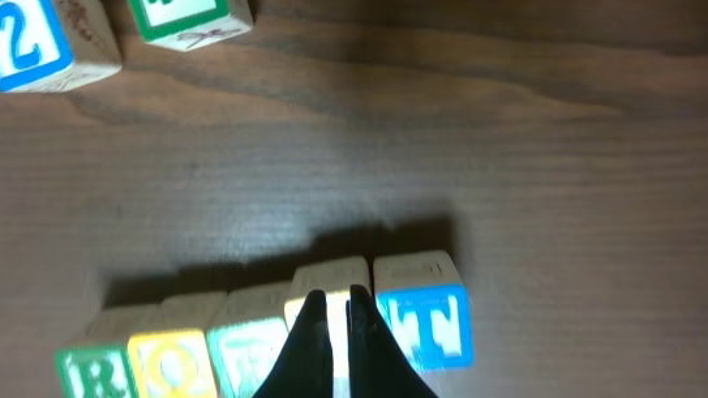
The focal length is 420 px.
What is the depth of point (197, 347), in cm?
15.1
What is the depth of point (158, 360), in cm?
15.3
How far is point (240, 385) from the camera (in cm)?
15.2
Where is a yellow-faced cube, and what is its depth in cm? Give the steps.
Pixel: (167, 345)
Opposite edges: (128, 349), (206, 349)
Apparent size = 206 - 128 = 78 px
Physical size: about 3.0 cm
Distance from the camera = focal length * physical size / apparent size = 420 * 3.0 / 78 = 16.2 cm
